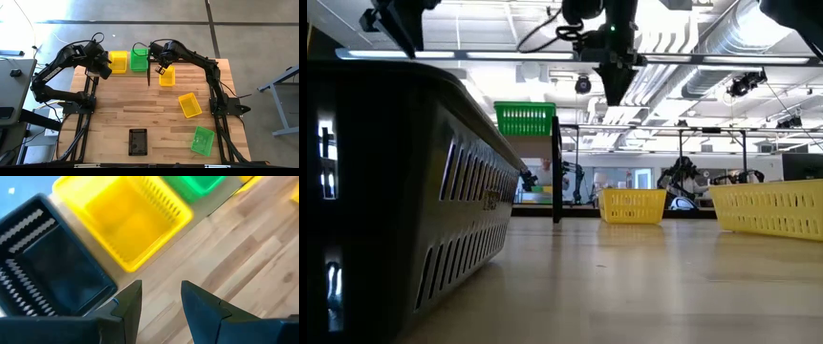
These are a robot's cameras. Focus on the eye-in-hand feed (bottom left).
the black basket at pixel (51, 269) along-axis offset from the jaw tips:
5 in
the black basket at pixel (51, 269) horizontal offset from tool tip:
6 in to the left
